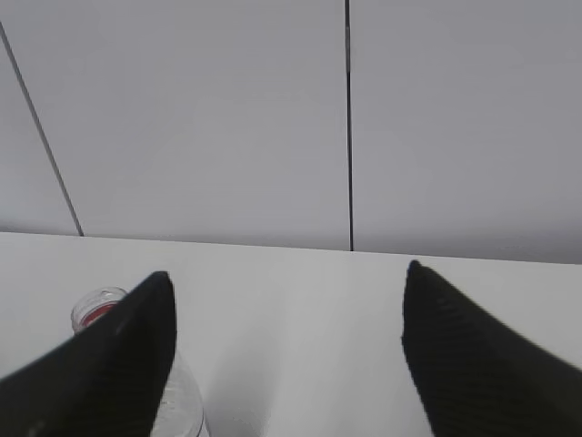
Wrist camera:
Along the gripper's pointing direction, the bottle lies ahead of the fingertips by 86 millimetres.
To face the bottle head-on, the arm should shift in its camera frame down.
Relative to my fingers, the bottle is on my left.
